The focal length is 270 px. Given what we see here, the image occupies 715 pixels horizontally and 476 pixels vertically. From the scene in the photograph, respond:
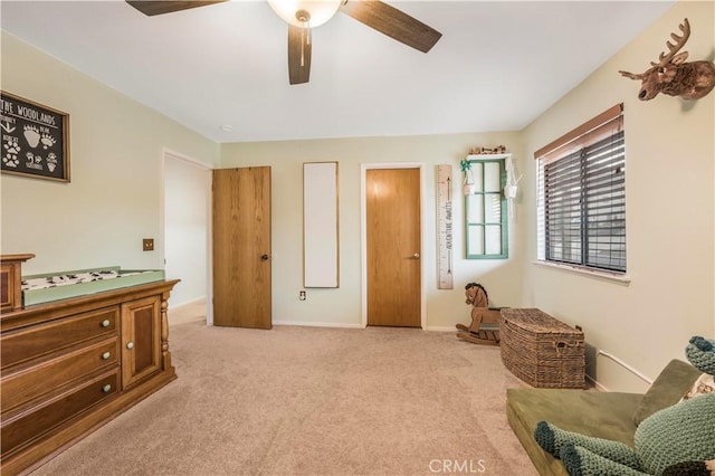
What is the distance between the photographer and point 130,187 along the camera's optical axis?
7.93ft

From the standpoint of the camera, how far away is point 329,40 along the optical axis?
1.68 metres

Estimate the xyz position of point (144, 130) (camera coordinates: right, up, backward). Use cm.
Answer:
(-201, 102, -255)

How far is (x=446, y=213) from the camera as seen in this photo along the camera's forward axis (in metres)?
3.27

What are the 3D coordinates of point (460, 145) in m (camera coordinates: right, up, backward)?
(1.24, 1.11, -3.25)

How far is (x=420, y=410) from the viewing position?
5.84ft

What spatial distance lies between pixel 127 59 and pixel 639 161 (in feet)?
11.3

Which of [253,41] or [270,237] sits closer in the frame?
[253,41]

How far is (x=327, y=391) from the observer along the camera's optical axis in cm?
200

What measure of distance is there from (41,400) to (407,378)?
2210mm

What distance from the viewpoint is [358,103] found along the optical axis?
2.51 metres

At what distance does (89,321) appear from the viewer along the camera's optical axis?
5.35 feet

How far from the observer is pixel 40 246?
5.83ft

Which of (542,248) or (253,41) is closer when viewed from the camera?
(253,41)

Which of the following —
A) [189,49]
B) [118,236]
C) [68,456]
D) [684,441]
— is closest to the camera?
[684,441]

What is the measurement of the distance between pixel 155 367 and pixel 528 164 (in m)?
4.01

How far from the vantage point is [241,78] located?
6.90 ft

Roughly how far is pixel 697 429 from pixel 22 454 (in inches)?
111

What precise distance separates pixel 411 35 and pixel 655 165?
62.7 inches

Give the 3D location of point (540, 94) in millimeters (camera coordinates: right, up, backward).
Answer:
(1599, 1257, -2359)

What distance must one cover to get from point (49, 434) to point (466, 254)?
3.55 metres

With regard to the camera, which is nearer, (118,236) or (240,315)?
(118,236)

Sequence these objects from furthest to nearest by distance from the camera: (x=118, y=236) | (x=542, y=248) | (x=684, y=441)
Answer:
(x=542, y=248) > (x=118, y=236) > (x=684, y=441)
